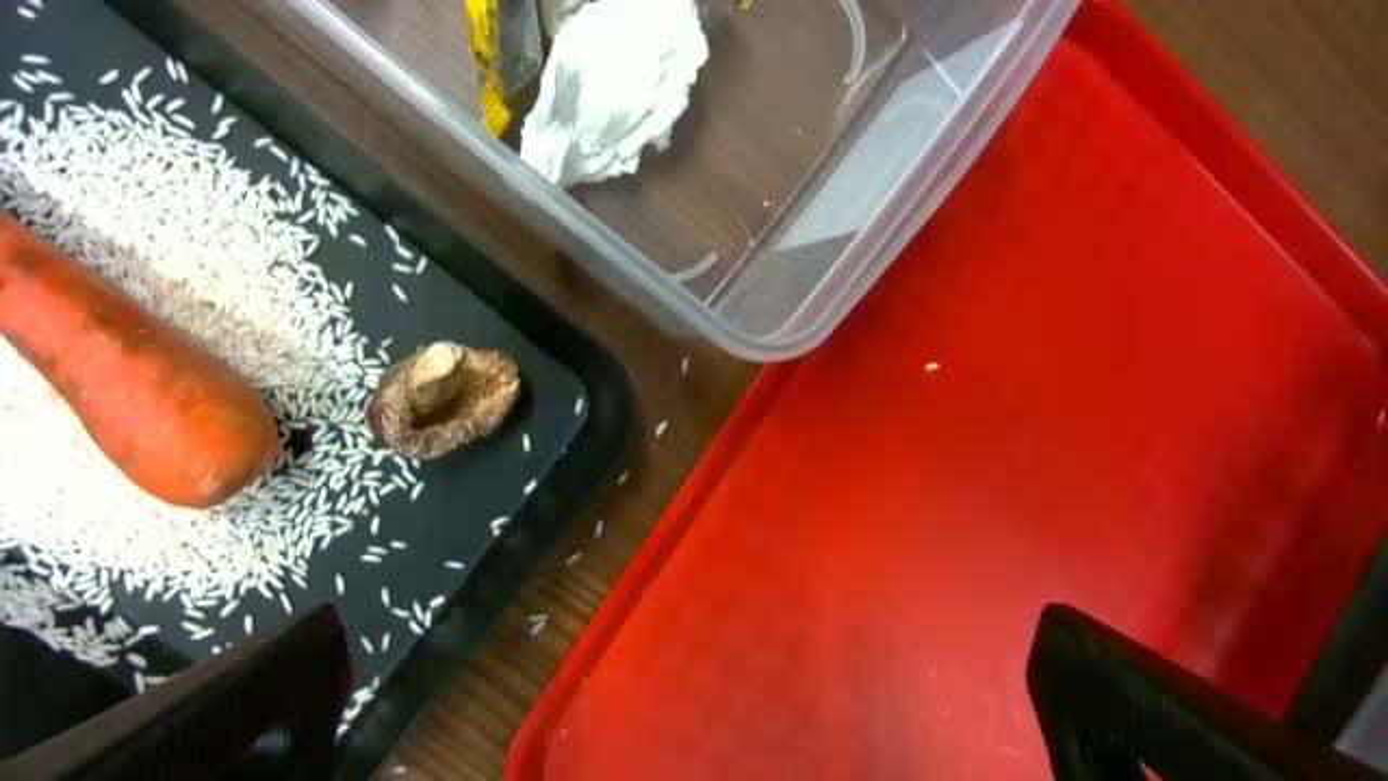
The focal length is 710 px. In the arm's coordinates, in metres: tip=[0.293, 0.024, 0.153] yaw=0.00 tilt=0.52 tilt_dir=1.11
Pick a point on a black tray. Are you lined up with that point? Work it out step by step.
Black tray: at (484, 311)
Spot straight below the gripper: (582, 489)
Error right in the image ≈ -0.034 m
Error up in the image ≈ 0.062 m
Image right, in the arm's axes = (cos(yaw), sin(yaw)) = (cos(0.00), sin(0.00)) = (1.000, 0.000)
Image up, in the arm's axes = (-sin(yaw), cos(yaw)) = (0.000, 1.000)
Move = error right × image right + error up × image up = -0.034 × (1.000, 0.000) + 0.062 × (0.000, 1.000) = (-0.034, 0.062) m
Target = tip + move = (0.293, 0.024) + (-0.034, 0.062) = (0.259, 0.086) m
Length of the move = √((-0.034)² + 0.062²) = 0.071 m
Lined up (within 0.02 m)? 0.071 ≥ 0.02, so no
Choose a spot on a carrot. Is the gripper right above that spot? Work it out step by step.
Carrot: at (176, 419)
Spot straight below the gripper: (582, 489)
Error right in the image ≈ -0.111 m
Error up in the image ≈ 0.026 m
Image right, in the arm's axes = (cos(yaw), sin(yaw)) = (cos(0.00), sin(0.00)) = (1.000, 0.000)
Image up, in the arm's axes = (-sin(yaw), cos(yaw)) = (0.000, 1.000)
Move = error right × image right + error up × image up = -0.111 × (1.000, 0.000) + 0.026 × (0.000, 1.000) = (-0.111, 0.026) m
Target = tip + move = (0.293, 0.024) + (-0.111, 0.026) = (0.182, 0.050) m
Length of the move = √((-0.111)² + 0.026²) = 0.114 m
Lined up (within 0.02 m)? 0.114 ≥ 0.02, so no
